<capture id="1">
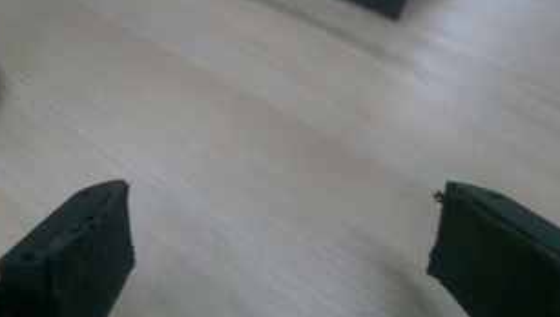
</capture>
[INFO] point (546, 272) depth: 7 centimetres
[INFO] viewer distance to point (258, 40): 17 centimetres
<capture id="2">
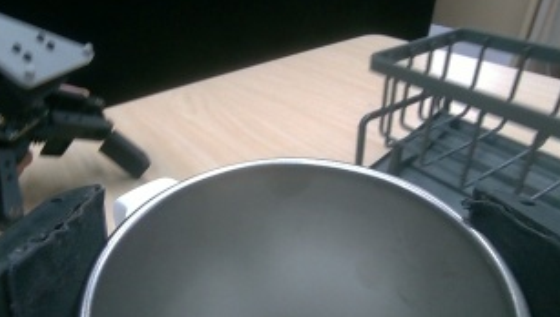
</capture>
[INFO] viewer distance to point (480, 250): 8 centimetres
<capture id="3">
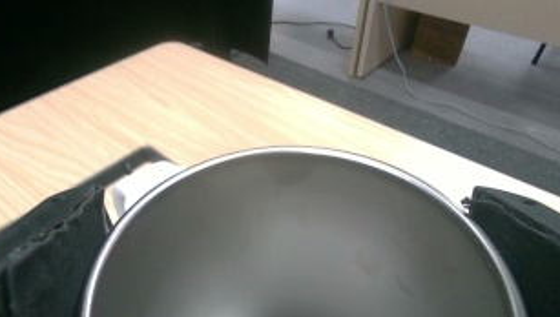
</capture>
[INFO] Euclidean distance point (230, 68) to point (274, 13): 194 centimetres
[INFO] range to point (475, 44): 205 centimetres
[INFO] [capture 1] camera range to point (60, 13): 17 centimetres
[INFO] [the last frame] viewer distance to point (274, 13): 229 centimetres
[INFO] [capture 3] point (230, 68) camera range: 49 centimetres
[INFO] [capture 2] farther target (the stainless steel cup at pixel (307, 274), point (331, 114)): point (331, 114)
